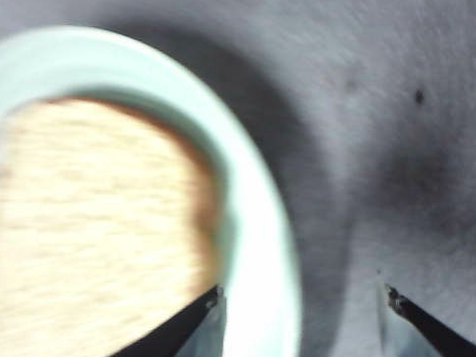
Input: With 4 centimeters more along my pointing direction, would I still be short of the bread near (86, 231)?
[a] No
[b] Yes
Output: b
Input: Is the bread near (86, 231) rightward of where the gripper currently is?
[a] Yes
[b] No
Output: b
